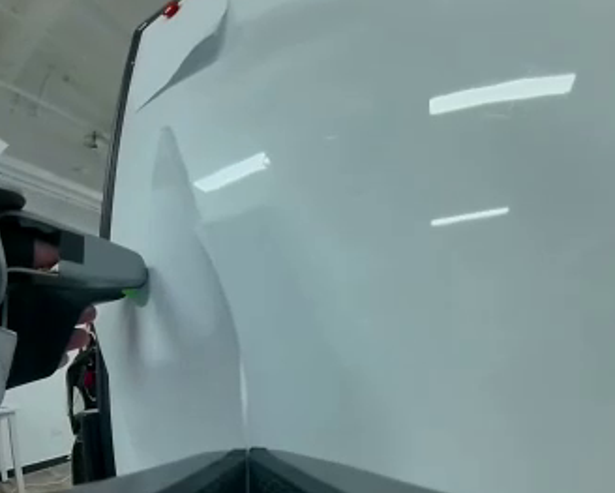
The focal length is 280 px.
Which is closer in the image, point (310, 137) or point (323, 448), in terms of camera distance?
point (323, 448)

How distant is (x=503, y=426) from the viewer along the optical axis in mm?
108

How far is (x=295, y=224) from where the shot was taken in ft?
0.578

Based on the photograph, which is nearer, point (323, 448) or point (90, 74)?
point (323, 448)

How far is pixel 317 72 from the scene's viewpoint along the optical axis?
20.3 cm

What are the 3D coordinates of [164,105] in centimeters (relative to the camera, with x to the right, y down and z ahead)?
(-14.4, -15.6, 27.1)

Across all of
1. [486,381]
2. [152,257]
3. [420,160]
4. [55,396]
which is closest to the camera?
[486,381]

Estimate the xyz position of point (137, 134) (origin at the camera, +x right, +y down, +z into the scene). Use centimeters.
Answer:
(-18.1, -13.3, 27.9)

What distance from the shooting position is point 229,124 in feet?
0.728

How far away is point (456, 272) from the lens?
137mm

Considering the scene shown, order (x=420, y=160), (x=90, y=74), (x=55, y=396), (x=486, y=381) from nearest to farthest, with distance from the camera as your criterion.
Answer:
(x=486, y=381) < (x=420, y=160) < (x=55, y=396) < (x=90, y=74)

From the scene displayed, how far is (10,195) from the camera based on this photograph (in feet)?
0.339

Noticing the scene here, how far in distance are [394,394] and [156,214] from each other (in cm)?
22.8

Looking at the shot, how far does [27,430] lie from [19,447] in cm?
16.1

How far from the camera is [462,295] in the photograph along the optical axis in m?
0.133

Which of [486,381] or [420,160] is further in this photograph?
[420,160]

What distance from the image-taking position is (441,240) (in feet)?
0.473

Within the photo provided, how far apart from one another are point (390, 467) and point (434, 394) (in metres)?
0.044

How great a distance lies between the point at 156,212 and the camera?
23.1 cm

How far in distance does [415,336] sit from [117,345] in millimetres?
245

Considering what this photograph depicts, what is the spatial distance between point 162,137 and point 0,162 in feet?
8.906

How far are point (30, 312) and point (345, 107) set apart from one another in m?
0.237

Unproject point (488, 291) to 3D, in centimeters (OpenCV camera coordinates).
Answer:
(8.8, 1.8, 12.9)
